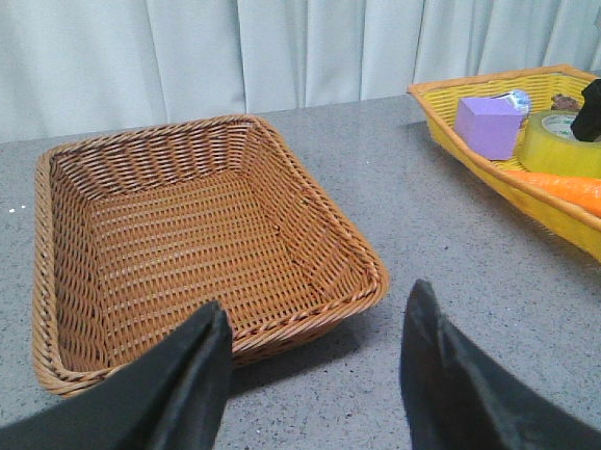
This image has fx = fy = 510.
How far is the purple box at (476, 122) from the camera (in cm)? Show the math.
Physical size ≈ 7.7 cm
Edge pixels: (455, 116), (516, 135)
Apparent size = √((516 - 455)² + (135 - 116)²) = 64 px
Distance = focal length × physical size / apparent size = 510 × 7.7 / 64 = 61.4 cm
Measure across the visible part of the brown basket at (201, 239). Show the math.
Physical size ≈ 24.1 cm
Edge pixels: (34, 276), (344, 217)
Apparent size = √((344 - 34)² + (276 - 217)²) = 316 px
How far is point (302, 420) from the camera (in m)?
0.36
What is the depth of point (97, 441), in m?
0.07
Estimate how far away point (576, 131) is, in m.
0.59
